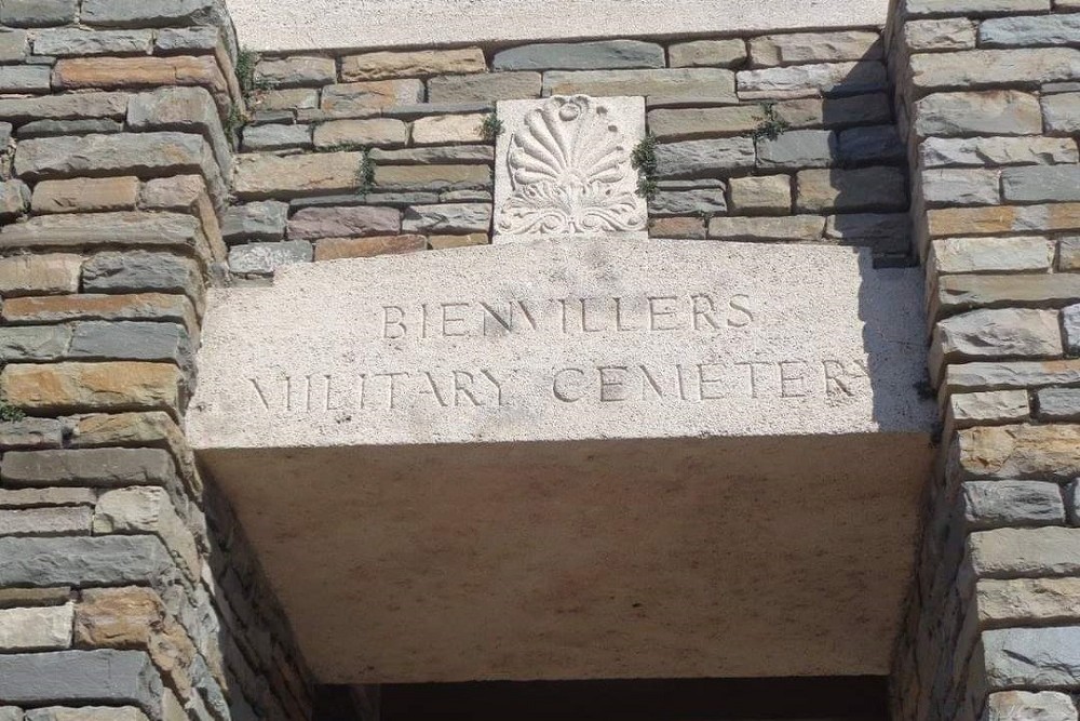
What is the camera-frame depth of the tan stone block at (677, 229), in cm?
471.5
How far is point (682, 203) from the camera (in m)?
4.770
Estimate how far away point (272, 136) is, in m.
5.012
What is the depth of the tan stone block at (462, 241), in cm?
475.4
